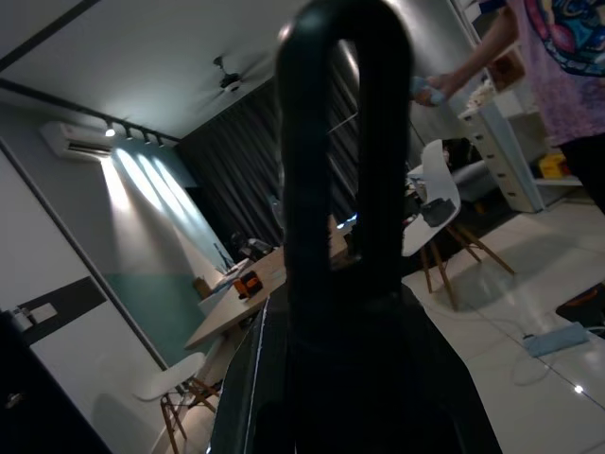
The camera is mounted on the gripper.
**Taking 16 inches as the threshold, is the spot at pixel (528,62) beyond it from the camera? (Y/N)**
Y

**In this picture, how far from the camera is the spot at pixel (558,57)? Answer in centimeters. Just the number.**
69.4

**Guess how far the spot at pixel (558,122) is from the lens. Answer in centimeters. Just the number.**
76.8

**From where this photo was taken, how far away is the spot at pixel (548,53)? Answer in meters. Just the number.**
0.710

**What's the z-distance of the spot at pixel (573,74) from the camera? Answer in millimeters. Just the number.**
682

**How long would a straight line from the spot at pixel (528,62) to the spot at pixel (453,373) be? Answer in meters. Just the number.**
0.899

